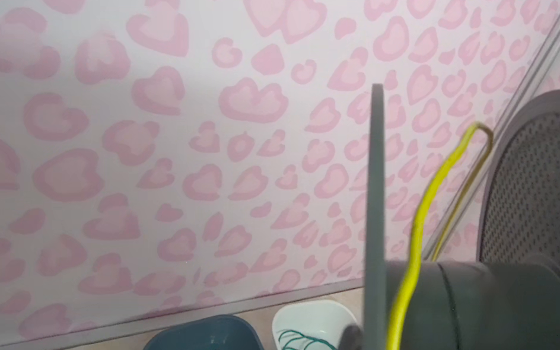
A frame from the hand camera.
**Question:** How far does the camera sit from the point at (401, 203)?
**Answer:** About 87.0 centimetres

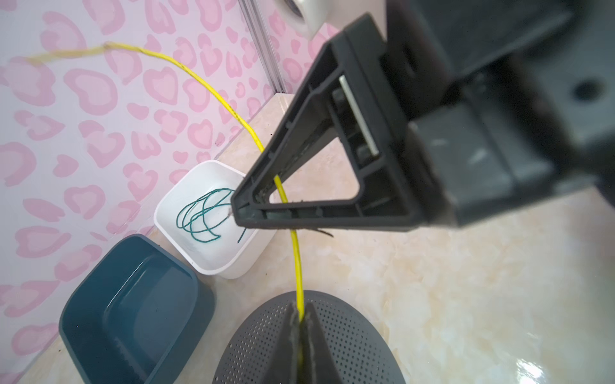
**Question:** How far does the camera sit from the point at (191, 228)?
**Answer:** About 45.5 centimetres

